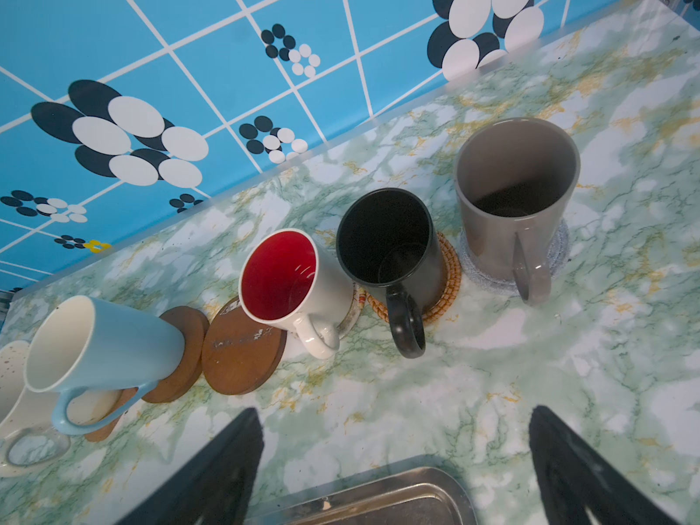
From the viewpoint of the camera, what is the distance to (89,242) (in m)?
0.60

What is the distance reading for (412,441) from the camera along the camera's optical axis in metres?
0.26

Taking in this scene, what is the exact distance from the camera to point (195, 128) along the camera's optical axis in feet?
1.46

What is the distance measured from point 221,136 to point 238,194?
7.9 centimetres

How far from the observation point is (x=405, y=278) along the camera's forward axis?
0.681 ft

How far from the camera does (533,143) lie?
0.20 meters

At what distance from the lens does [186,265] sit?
1.552ft

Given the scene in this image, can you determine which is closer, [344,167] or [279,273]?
[279,273]

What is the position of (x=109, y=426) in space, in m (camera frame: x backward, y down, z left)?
(-0.411, 0.185, 0.286)

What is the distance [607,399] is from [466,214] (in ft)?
0.59

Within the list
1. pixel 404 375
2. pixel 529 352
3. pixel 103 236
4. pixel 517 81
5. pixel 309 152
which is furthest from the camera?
pixel 103 236

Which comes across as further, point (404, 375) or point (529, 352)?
point (404, 375)

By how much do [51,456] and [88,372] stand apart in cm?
23.0

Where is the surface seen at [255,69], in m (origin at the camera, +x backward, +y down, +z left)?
(-0.387, -0.229, 0.116)

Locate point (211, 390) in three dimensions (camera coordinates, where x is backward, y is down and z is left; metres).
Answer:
(-0.374, 0.140, 0.157)

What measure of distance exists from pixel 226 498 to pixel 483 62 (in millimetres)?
514

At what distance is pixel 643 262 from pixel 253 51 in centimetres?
46.7

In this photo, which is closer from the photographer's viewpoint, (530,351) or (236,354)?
(530,351)

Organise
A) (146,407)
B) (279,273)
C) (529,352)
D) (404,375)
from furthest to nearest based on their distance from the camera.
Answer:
(146,407), (279,273), (404,375), (529,352)

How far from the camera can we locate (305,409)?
315 mm

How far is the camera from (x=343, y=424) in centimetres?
29.2

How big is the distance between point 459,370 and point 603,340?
0.12m

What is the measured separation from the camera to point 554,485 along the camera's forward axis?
0.07 metres
